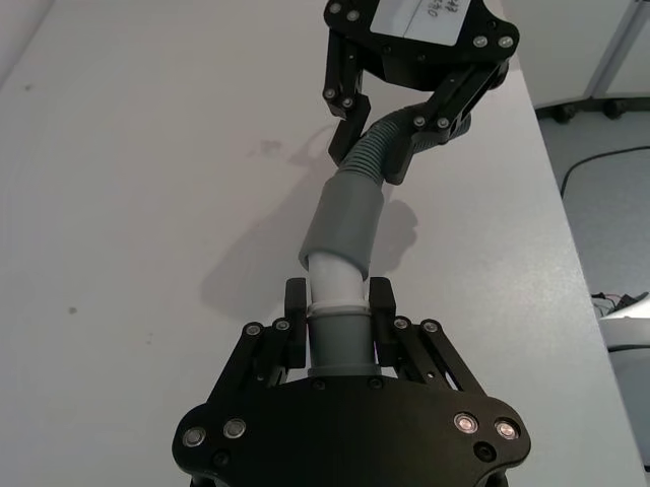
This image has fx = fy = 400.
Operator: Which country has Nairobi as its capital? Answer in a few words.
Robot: Kenya, in East Africa
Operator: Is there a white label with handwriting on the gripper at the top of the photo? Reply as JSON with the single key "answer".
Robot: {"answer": "yes"}
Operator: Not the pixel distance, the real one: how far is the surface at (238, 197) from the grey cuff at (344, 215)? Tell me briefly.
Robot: Straight line: 7.1 inches.
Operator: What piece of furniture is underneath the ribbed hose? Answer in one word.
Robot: Table
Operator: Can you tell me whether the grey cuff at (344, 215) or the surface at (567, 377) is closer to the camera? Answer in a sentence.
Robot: The grey cuff at (344, 215) is closest.
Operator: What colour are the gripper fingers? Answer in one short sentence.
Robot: The gripper fingers are black.
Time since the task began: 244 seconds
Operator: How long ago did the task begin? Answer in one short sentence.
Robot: The task began 244 seconds ago.
